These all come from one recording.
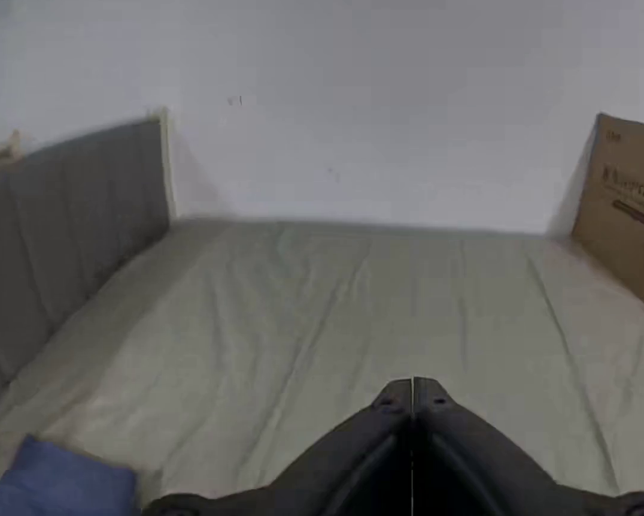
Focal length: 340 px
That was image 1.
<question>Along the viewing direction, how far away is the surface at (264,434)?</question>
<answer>about 43.5 cm</answer>
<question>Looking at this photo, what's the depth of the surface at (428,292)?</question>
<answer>about 74.4 cm</answer>
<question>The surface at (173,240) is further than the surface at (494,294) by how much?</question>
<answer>about 27.8 cm</answer>
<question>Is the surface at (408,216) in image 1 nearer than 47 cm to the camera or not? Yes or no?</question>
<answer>no</answer>
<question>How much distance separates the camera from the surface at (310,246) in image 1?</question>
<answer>about 96.5 cm</answer>
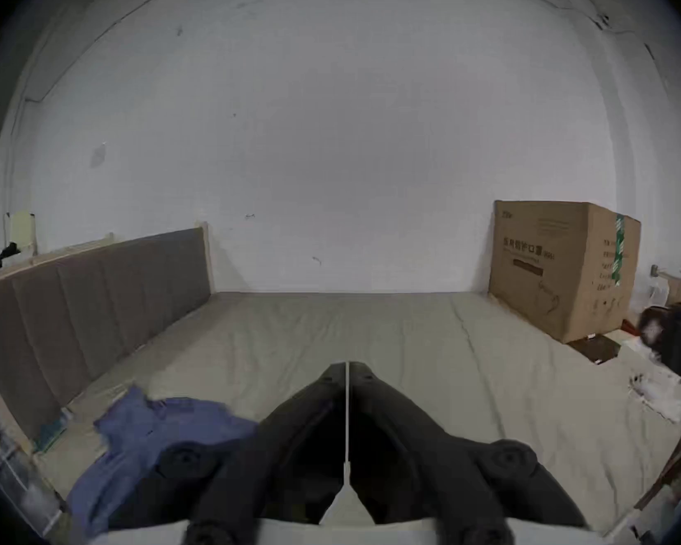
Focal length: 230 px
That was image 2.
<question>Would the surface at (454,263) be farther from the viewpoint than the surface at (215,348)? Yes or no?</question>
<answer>yes</answer>
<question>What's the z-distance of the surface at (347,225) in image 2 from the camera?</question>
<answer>about 107.6 cm</answer>
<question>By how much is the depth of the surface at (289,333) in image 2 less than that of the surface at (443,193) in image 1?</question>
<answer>30.3 cm</answer>
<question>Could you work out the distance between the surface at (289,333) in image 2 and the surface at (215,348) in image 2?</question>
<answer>about 24.8 cm</answer>
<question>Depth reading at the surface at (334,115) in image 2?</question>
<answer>about 93.9 cm</answer>
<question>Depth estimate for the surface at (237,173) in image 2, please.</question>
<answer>about 102.3 cm</answer>
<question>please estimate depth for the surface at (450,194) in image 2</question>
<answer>about 101.7 cm</answer>
